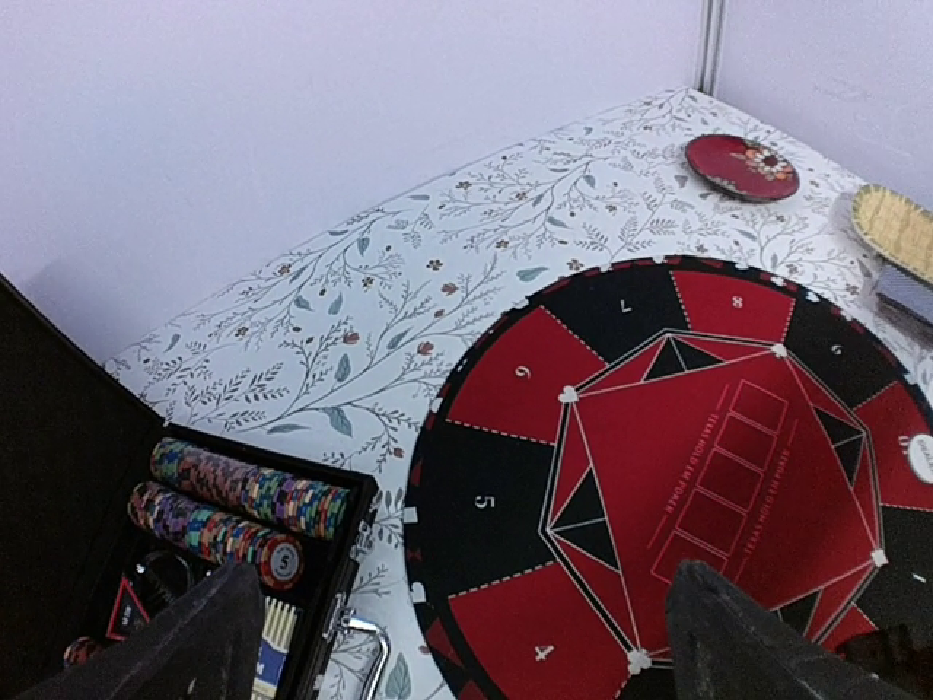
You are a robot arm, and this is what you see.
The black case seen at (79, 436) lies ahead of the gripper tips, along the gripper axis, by 186 millimetres.
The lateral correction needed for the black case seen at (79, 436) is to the left.
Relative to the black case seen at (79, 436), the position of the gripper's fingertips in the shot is lower.
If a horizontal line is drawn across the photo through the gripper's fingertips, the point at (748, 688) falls below it.
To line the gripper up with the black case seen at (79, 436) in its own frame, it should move 307 millimetres left and 114 millimetres down.
